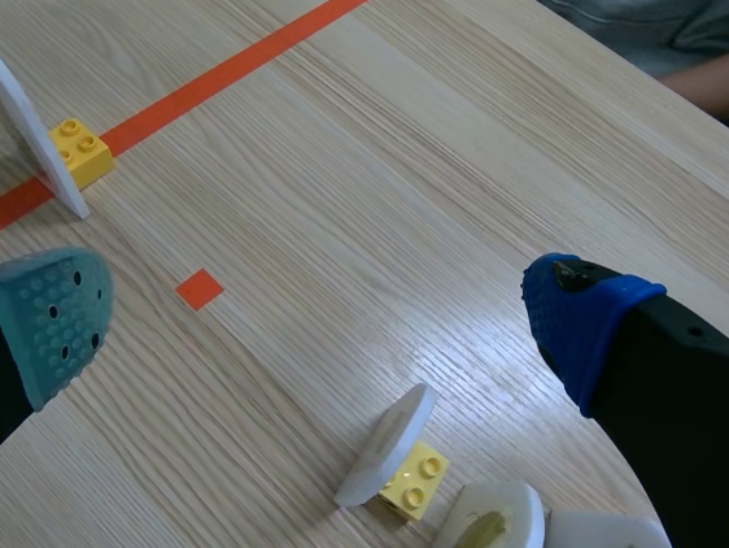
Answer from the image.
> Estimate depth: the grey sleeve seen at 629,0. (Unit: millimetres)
The grey sleeve seen at 629,0 sits about 578 mm away.
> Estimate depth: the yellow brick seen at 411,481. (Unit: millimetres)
The yellow brick seen at 411,481 sits about 245 mm away.
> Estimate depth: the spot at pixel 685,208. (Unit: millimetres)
The spot at pixel 685,208 sits about 371 mm away.
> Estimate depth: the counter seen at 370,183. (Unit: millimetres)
The counter seen at 370,183 sits about 338 mm away.
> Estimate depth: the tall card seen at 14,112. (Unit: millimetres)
The tall card seen at 14,112 sits about 228 mm away.
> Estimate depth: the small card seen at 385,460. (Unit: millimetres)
The small card seen at 385,460 sits about 188 mm away.
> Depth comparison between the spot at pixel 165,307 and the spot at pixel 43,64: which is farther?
That's the spot at pixel 43,64.
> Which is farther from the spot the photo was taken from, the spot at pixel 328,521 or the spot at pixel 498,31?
Looks like the spot at pixel 498,31.
